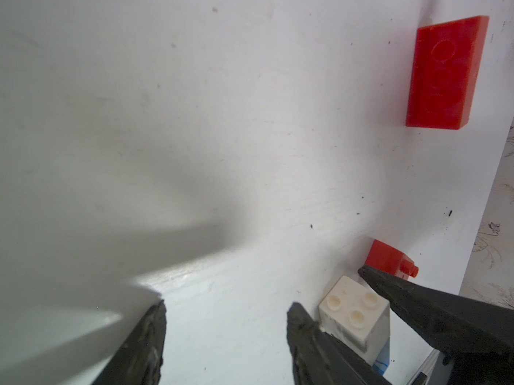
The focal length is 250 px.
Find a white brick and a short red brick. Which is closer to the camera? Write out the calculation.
White brick: pixel (353, 313), depth ≈ 16.0 cm
Short red brick: pixel (387, 256), depth ≈ 19.7 cm
Compare the depths: 16.0 < 19.7
Answer: white brick
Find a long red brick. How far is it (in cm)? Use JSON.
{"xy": [445, 71], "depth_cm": 16.7}
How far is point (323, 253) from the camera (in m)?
0.159
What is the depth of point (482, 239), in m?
0.562
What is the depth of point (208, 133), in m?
0.091
